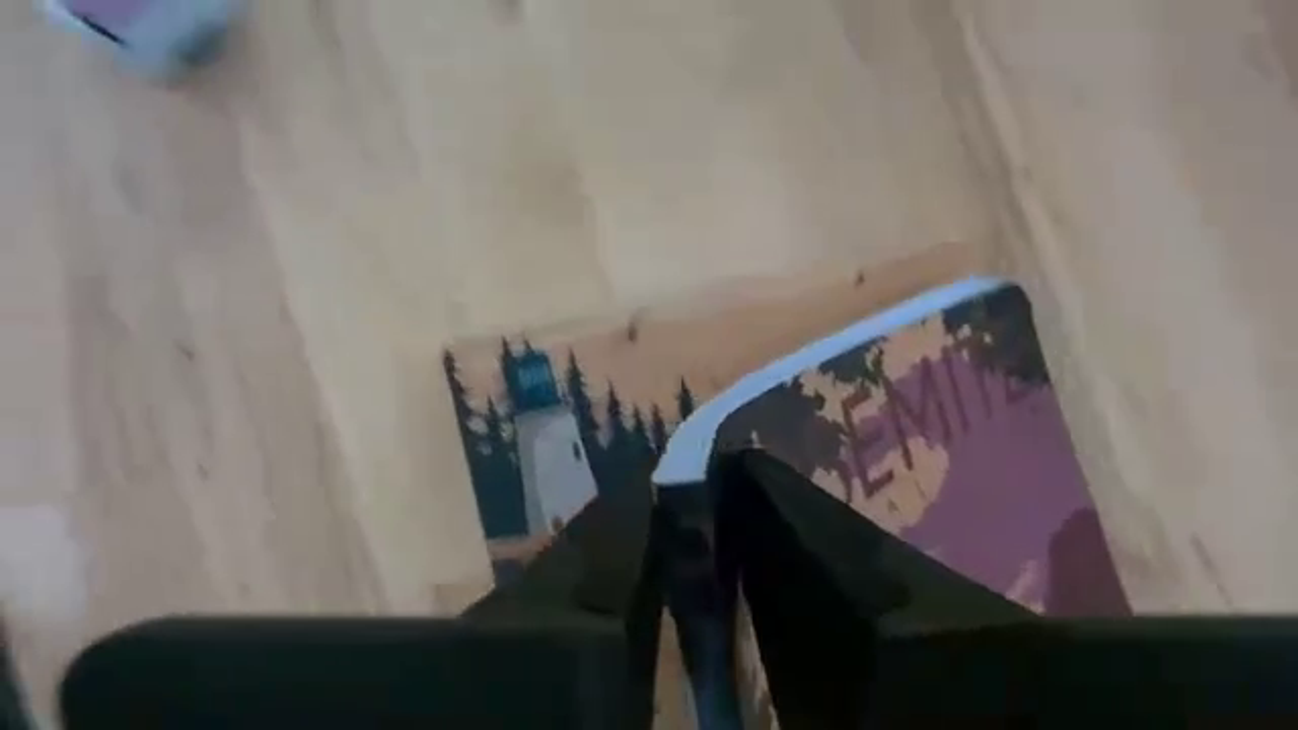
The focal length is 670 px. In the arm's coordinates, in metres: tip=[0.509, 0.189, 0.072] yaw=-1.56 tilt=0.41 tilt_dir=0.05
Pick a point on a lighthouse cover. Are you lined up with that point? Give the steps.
Lighthouse cover: pixel (532, 457)
Spot straight below the gripper: (711, 475)
Error right in the picture ≈ -0.043 m
Error up in the picture ≈ -0.004 m
Picture right, in the arm's axes = (cos(yaw), sin(yaw)) = (cos(-1.56), sin(-1.56)) = (0.011, -1.000)
Picture up, in the arm's axes = (-sin(yaw), cos(yaw)) = (1.000, 0.011)
Move = error right × picture right + error up × picture up = -0.043 × (0.011, -1.000) + (-0.004) × (1.000, 0.011) = (-0.004, 0.043) m
Target = tip + move = (0.509, 0.189) + (-0.004, 0.043) = (0.505, 0.232) m
Distance to move = √((-0.004)² + 0.043²) = 0.043 m
Lined up (within 0.02 m)? 0.043 ≥ 0.02, so no
